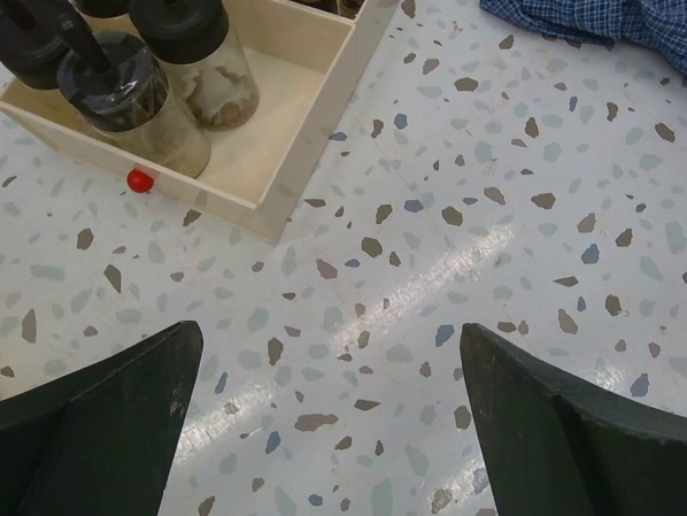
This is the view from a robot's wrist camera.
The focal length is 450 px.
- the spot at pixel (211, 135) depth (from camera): 0.397 m
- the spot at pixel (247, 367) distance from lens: 0.340 m
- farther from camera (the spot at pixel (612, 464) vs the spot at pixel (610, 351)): the spot at pixel (610, 351)
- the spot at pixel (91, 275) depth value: 0.369 m
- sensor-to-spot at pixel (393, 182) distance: 0.378 m
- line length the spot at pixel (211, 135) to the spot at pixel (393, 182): 0.166 m
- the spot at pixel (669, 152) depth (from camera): 0.373 m
